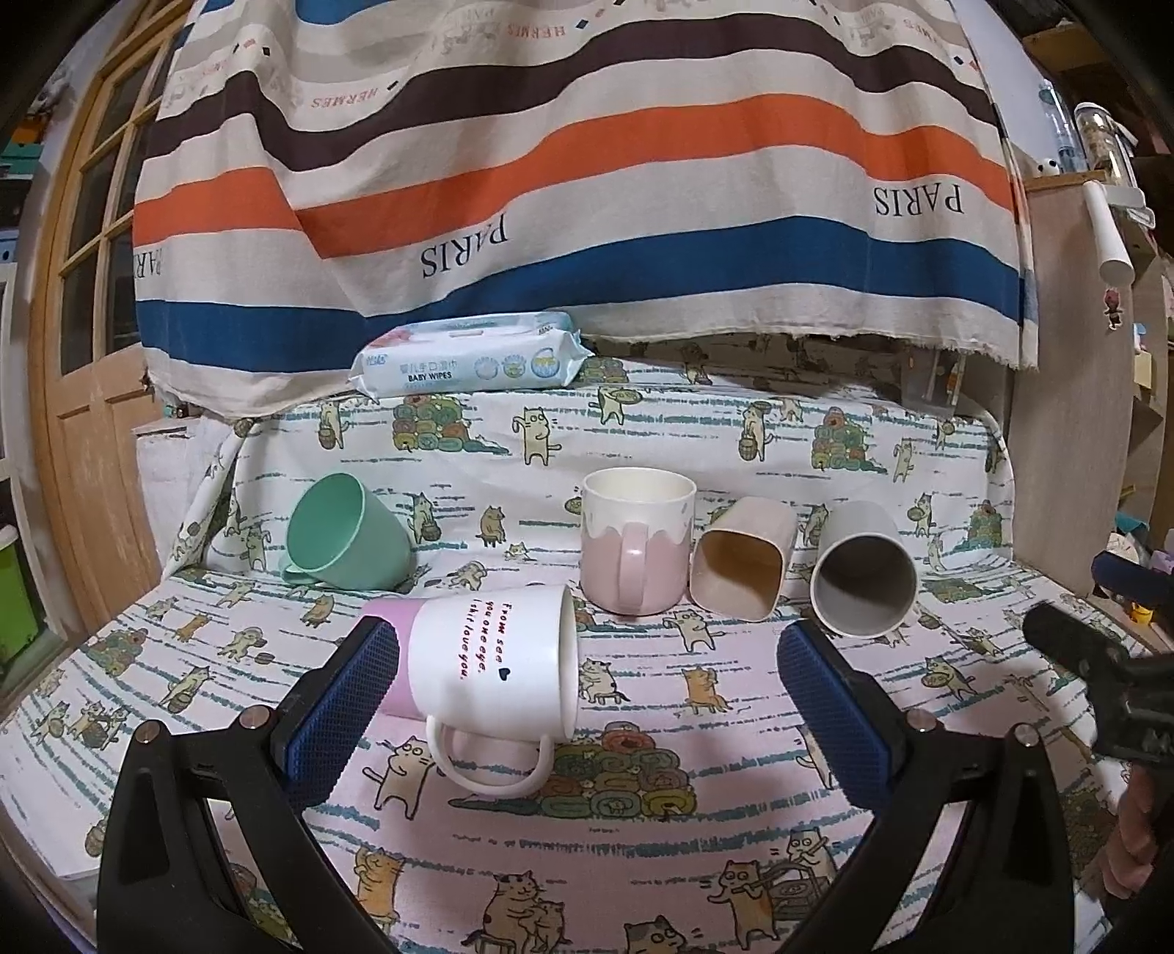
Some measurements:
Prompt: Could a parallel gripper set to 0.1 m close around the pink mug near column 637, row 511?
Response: yes

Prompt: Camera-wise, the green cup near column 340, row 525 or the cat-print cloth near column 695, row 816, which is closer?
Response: the cat-print cloth

